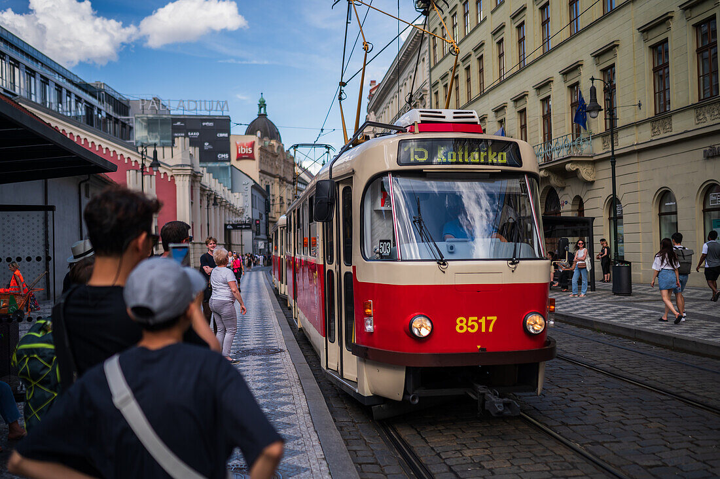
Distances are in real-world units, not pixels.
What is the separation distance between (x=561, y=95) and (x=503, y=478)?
85.1 feet

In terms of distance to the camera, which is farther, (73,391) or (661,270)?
(661,270)

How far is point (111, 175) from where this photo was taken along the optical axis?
41594 millimetres

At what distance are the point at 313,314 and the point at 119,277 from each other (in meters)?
6.65

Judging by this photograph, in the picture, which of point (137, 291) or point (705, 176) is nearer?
point (137, 291)

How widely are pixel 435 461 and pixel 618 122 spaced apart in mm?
22359

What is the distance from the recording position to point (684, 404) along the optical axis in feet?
21.1

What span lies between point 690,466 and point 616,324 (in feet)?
25.7

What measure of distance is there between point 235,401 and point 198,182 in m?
46.1

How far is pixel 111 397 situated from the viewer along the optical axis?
1854 mm

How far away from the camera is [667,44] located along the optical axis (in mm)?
21422

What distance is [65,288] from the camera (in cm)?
407

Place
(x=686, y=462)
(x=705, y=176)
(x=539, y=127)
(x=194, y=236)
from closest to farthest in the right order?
(x=686, y=462)
(x=705, y=176)
(x=539, y=127)
(x=194, y=236)

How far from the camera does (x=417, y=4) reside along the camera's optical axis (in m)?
14.1

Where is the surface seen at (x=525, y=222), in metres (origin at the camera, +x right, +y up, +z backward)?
(1.59, 0.17, -6.02)

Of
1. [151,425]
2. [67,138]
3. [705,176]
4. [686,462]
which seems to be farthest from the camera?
[705,176]

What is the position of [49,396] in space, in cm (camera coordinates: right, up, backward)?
(-198, -100, -400)

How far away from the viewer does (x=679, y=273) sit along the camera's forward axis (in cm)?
1462

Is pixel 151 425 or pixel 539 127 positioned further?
pixel 539 127

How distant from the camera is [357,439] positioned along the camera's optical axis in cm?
563

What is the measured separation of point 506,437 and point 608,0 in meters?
23.6

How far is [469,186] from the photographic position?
591 cm

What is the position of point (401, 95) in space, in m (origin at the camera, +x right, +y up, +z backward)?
(3.45, 11.97, -51.88)
